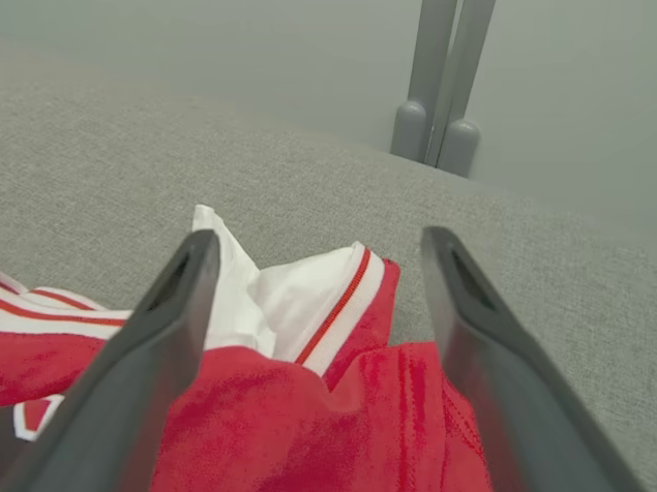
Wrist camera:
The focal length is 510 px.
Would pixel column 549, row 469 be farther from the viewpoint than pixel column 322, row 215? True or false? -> false
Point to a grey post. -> column 442, row 16
